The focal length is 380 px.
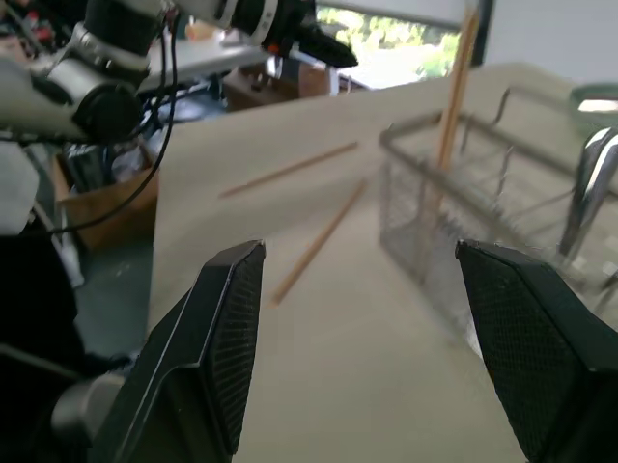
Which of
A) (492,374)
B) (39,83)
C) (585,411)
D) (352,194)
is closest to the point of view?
(585,411)

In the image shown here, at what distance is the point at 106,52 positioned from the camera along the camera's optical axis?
342 mm

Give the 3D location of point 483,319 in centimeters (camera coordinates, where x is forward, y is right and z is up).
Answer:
(8.6, 4.1, -2.0)

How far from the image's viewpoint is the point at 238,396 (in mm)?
71

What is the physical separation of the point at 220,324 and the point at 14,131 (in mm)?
365

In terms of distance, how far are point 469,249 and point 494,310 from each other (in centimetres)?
1.9

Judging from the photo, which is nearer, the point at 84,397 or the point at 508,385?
the point at 508,385

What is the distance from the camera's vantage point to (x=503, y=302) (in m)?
0.08

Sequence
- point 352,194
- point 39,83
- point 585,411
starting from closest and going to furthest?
point 585,411
point 39,83
point 352,194

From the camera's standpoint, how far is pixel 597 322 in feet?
0.20

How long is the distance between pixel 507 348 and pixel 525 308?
0.01 meters

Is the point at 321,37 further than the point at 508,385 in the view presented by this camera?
Yes

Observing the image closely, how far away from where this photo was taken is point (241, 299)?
77 mm

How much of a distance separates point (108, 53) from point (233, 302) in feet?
1.19

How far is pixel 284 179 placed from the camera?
20.70 inches

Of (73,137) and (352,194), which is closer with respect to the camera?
(73,137)

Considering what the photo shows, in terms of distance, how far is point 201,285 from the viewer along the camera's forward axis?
0.239 ft

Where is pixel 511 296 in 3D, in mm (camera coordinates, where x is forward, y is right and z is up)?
(74, 41, -13)

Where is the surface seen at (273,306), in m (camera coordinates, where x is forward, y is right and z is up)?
(0.361, -0.028, -0.070)

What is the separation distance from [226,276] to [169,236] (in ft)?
1.36

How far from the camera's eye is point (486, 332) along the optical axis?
0.277 feet

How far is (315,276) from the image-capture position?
0.39m

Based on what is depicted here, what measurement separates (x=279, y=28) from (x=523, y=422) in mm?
397
